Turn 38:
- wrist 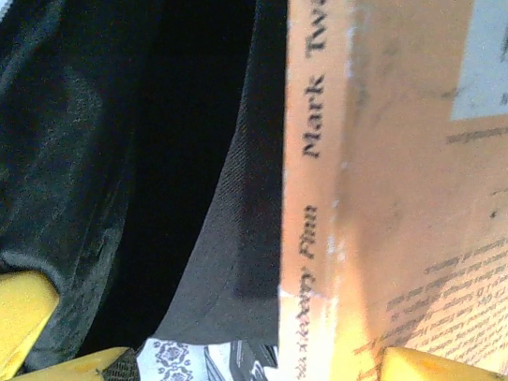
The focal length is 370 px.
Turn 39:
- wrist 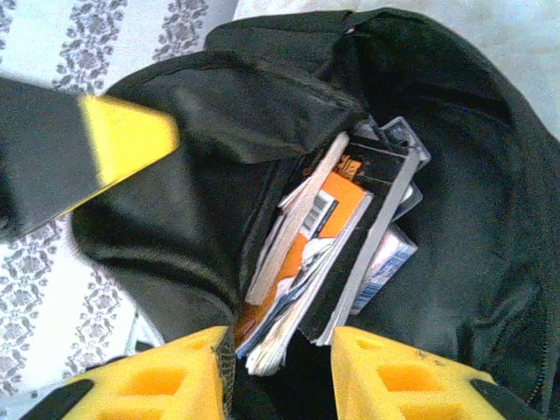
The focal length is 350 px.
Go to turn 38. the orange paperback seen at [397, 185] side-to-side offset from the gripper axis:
Right 3 centimetres
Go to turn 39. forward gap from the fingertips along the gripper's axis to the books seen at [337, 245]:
13 centimetres
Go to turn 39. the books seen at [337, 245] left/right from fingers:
Right 4 centimetres
